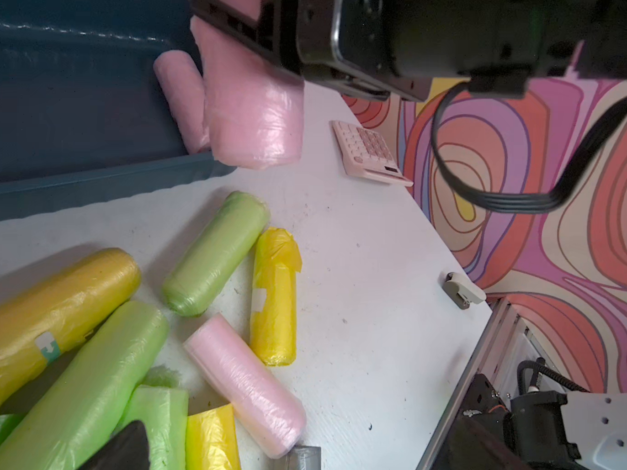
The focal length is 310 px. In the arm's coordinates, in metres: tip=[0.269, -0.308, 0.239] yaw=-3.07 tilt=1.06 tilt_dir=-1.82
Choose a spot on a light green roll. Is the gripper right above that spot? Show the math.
Light green roll: pixel (159, 405)
Going straight down, the gripper lands at: (180, 444)
Gap right in the picture ≈ -0.021 m
Gap up in the picture ≈ 0.024 m
Picture right, in the arm's axes = (cos(yaw), sin(yaw)) = (cos(-3.07), sin(-3.07)) = (-0.997, -0.072)
Picture up, in the arm's axes = (-sin(yaw), cos(yaw)) = (0.072, -0.997)
Move = gap right · picture right + gap up · picture up = -0.021 · (-0.997, -0.072) + 0.024 · (0.072, -0.997) = (0.023, -0.022) m
New position = tip + move = (0.269, -0.308) + (0.023, -0.022) = (0.292, -0.330) m
Length of the move = √(0.023² + (-0.022)²) = 0.032 m
Lined up (within 0.02 m)? 0.032 ≥ 0.02, so no
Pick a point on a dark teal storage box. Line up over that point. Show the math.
Dark teal storage box: pixel (13, 113)
Going straight down, the gripper lands at: (180, 444)
Gap right in the picture ≈ -0.200 m
Gap up in the picture ≈ 0.270 m
Picture right, in the arm's axes = (cos(yaw), sin(yaw)) = (cos(-3.07), sin(-3.07)) = (-0.997, -0.072)
Picture up, in the arm's axes = (-sin(yaw), cos(yaw)) = (0.072, -0.997)
Move = gap right · picture right + gap up · picture up = -0.200 · (-0.997, -0.072) + 0.270 · (0.072, -0.997) = (0.219, -0.255) m
New position = tip + move = (0.269, -0.308) + (0.219, -0.255) = (0.488, -0.563) m
Length of the move = √(0.219² + (-0.255)²) = 0.336 m
Lined up before moving (within 0.02 m)? 0.336 ≥ 0.02, so no
